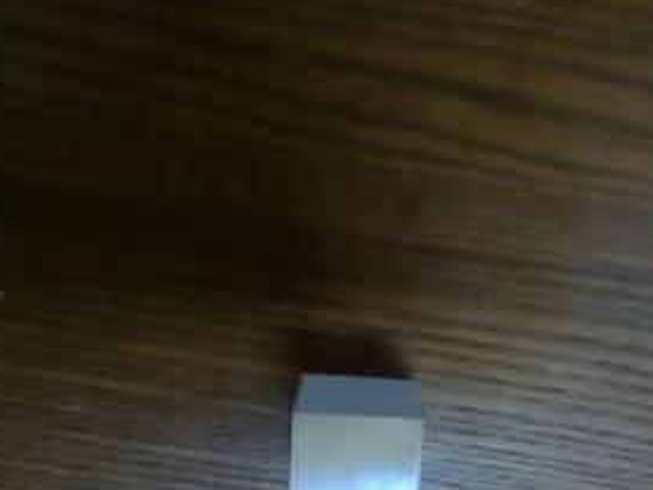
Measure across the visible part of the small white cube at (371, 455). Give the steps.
Physical size: about 2.6 cm
Edge pixels: (289, 453), (421, 457)
Size in the image = sqrt((421 - 289)^2 + (457 - 453)^2) = 132 px
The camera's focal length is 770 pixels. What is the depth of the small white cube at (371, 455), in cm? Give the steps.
Distance = focal length * physical size / size in the image = 770 * 2.6 / 132 = 15.2 cm
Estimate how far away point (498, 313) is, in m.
0.173
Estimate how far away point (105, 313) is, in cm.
16.7
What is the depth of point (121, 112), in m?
0.157
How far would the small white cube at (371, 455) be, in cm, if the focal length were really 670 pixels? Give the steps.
Distance = focal length * physical size / size in the image = 670 * 2.6 / 132 = 13.2 cm
